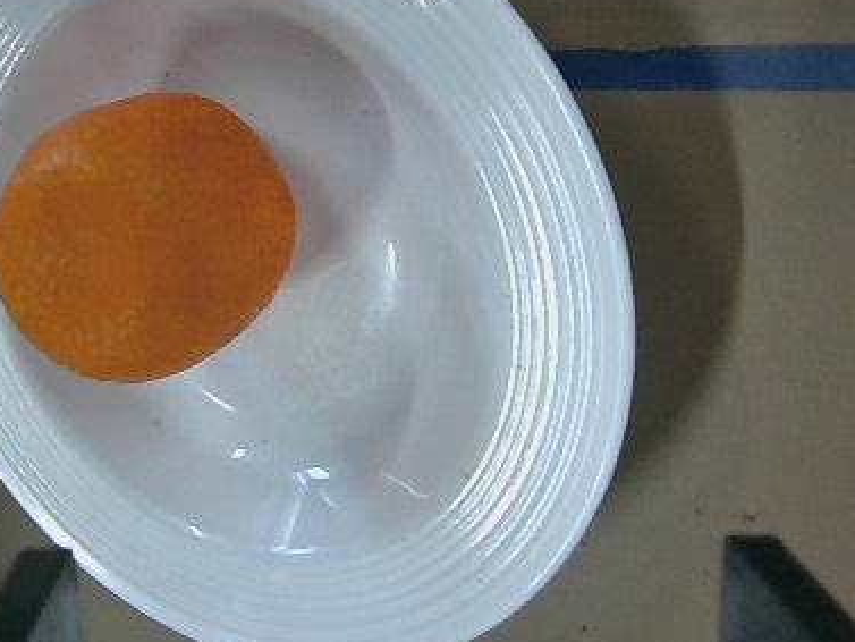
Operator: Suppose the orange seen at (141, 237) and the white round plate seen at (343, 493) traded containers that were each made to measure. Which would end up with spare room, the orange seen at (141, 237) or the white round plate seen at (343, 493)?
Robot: The orange
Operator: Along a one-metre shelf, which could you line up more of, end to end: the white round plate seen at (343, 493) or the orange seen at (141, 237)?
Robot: The orange
